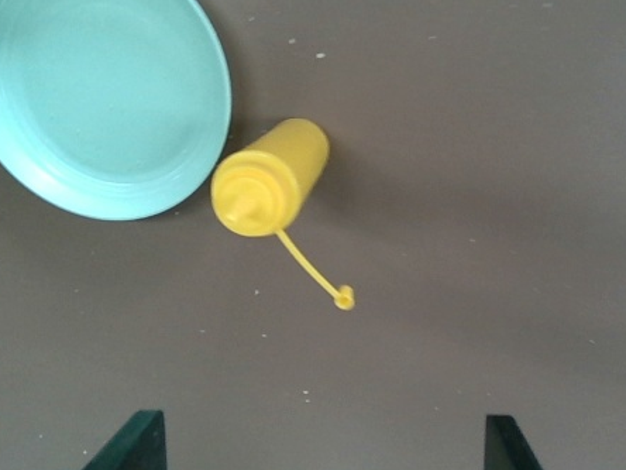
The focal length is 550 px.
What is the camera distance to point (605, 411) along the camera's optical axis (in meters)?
0.468

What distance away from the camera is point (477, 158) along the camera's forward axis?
1.329ft

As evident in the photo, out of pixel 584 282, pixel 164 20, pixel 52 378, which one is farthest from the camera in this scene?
pixel 52 378

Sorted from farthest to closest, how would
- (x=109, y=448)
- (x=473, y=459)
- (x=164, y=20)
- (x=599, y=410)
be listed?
1. (x=473, y=459)
2. (x=599, y=410)
3. (x=164, y=20)
4. (x=109, y=448)

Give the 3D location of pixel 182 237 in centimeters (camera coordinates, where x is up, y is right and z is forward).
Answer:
(-0.2, -10.7, 46.7)

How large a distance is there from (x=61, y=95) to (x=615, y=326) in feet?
1.584

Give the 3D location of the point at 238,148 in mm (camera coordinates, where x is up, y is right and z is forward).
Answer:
(67, -57, 431)

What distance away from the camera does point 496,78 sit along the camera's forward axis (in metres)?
0.383

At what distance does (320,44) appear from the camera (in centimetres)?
39.4

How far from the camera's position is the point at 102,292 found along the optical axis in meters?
0.498

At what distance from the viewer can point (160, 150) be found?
435 millimetres

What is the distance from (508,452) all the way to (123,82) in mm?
390

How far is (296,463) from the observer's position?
0.537m

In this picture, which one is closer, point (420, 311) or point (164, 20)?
point (164, 20)

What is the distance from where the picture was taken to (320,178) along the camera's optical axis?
0.430 metres

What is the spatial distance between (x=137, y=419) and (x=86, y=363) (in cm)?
42.0

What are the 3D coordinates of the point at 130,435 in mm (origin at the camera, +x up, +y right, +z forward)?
(-49, -44, 138)

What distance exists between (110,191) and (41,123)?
7.3cm

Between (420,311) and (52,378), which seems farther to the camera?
(52,378)

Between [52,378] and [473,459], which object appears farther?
[52,378]

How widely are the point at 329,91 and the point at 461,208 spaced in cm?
13.6

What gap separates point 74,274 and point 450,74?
0.358 metres

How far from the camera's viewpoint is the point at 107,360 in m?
0.523
